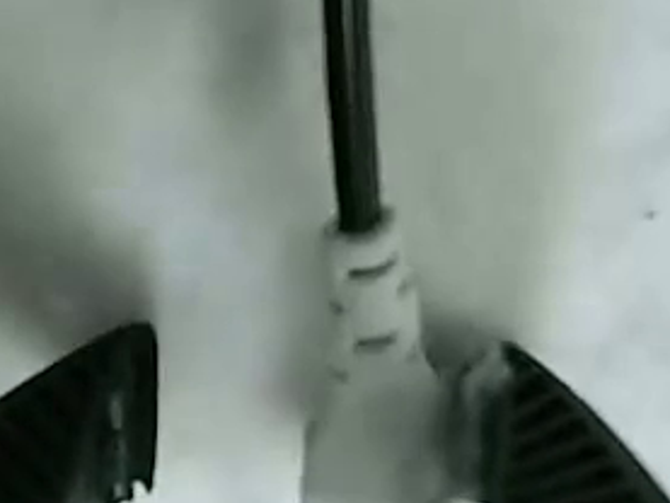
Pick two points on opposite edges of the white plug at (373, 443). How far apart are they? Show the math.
Actual size ≈ 1.5 cm
Edge pixels: (309, 434), (443, 453)
Size in the image = √((443 - 309)² + (453 - 434)²) = 135 px
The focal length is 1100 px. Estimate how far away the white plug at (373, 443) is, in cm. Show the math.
Depth = focal length · actual size / size in the image = 1100 · 1.5 / 135 = 12.2 cm
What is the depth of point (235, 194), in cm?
12.3
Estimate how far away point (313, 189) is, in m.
0.123
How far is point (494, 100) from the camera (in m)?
0.117
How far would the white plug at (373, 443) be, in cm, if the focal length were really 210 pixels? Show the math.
Depth = focal length · actual size / size in the image = 210 · 1.5 / 135 = 2.3 cm
